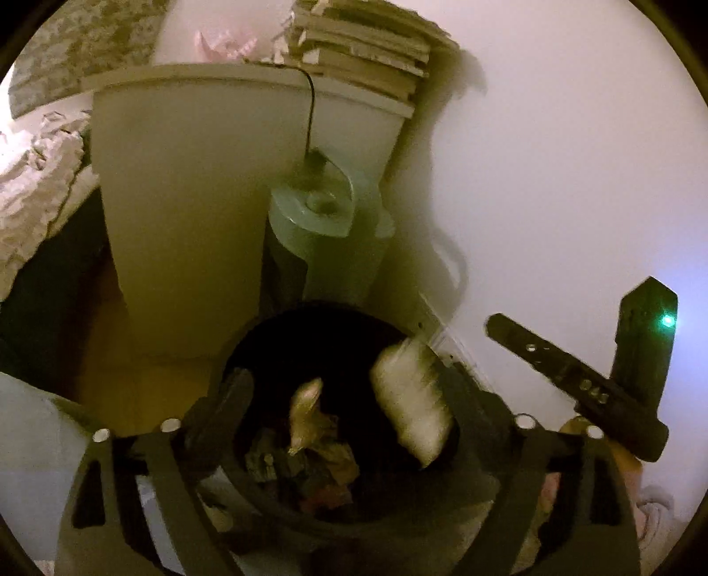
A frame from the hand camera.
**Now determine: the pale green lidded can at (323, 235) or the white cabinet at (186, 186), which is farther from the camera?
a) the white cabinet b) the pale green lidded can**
a

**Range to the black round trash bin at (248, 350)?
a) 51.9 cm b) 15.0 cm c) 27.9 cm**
c

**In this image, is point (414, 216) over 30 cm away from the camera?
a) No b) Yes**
b

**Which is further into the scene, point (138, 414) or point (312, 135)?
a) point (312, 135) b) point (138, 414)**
b

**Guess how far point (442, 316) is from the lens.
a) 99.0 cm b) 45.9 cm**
b

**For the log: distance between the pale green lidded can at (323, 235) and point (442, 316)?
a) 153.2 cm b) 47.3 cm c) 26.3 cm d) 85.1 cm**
c

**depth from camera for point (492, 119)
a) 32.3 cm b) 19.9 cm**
a

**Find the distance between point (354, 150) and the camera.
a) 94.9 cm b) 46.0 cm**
b

